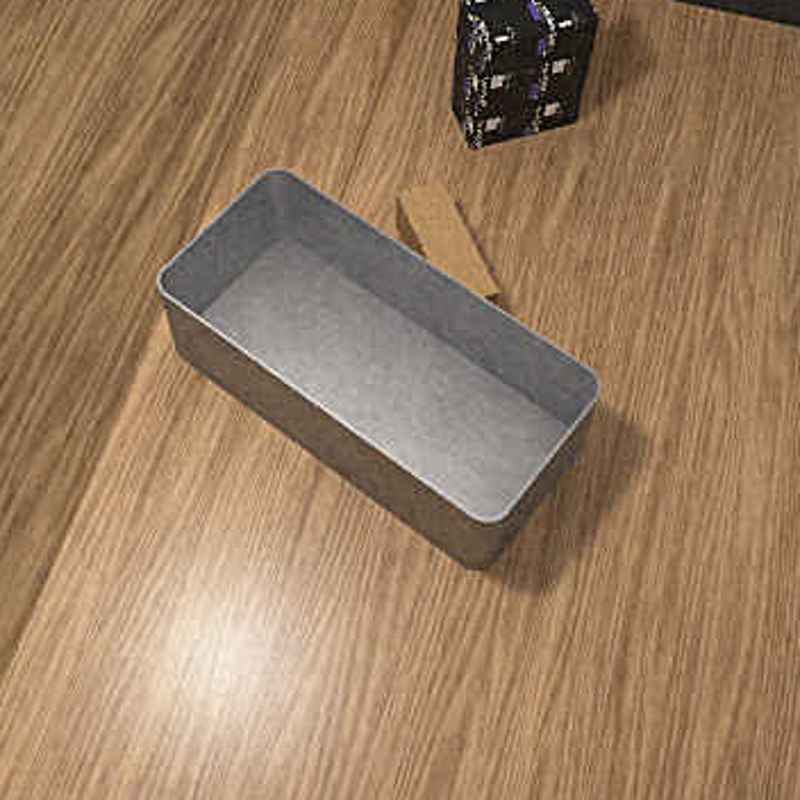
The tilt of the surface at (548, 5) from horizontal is 0°.
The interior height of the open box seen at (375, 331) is 4.2 inches.
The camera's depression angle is 63°.
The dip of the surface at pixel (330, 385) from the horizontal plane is 0°.
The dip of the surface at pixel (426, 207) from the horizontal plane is 0°.
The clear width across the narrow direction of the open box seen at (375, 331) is 6.1 inches.
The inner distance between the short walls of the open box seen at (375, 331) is 13.5 inches.
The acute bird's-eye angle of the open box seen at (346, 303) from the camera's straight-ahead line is 54°.
